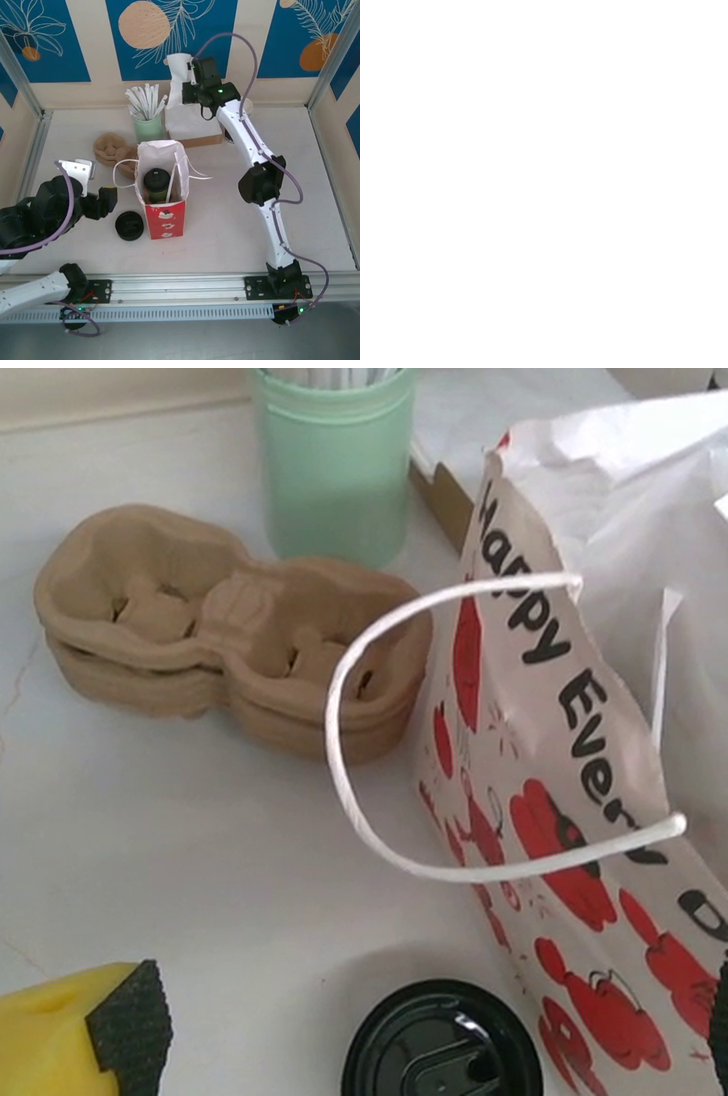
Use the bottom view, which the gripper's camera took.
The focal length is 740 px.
So how far away from us is the spot at x=123, y=786 in this picture (millimetres)? Digits only.
Answer:
462
Is the spot at x=655, y=482 more than 600 millimeters from where the picture was taken? True or false?
Answer:
False.
I'd like the distance from the camera to the spot at x=593, y=984. Answer in millimetres. Digits only.
Answer:
276
